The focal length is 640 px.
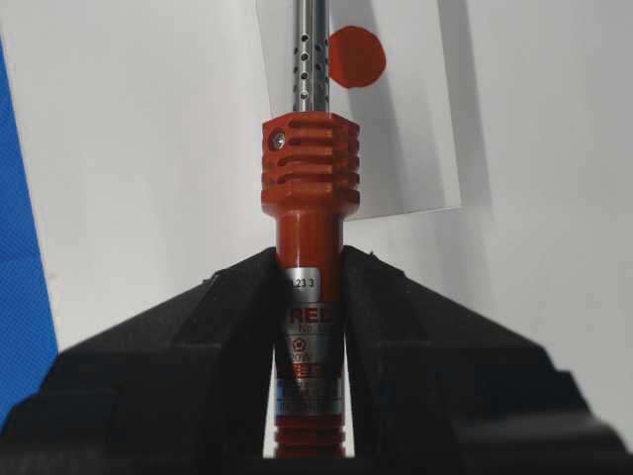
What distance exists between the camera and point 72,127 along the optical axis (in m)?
0.210

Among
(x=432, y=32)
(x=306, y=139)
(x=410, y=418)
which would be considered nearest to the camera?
(x=410, y=418)

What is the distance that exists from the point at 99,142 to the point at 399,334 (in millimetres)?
154

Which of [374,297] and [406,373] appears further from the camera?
[374,297]

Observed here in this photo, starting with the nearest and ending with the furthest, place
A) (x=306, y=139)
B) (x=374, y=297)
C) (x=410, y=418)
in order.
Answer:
(x=410, y=418) → (x=374, y=297) → (x=306, y=139)

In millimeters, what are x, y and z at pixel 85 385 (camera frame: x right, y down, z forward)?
(-26, 16, 75)

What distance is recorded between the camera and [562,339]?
8.54 inches

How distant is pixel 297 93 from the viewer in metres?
0.158

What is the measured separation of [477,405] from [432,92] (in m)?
0.141

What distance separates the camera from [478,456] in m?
0.065

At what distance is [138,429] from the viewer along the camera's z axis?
0.068 m

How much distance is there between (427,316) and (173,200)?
0.133m

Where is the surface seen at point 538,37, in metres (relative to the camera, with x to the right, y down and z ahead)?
(0.074, -0.069, 0.211)

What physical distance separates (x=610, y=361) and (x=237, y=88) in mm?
155

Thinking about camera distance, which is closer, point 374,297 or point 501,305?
point 374,297

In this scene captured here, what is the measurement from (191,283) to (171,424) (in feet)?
0.482

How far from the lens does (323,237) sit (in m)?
0.150

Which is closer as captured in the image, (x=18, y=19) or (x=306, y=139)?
(x=306, y=139)

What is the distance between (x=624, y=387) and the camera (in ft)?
0.716

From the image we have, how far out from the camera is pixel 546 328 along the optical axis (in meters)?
0.217

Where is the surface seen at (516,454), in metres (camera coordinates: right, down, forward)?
(0.021, 0.021, 0.065)

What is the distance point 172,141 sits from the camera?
0.692 ft
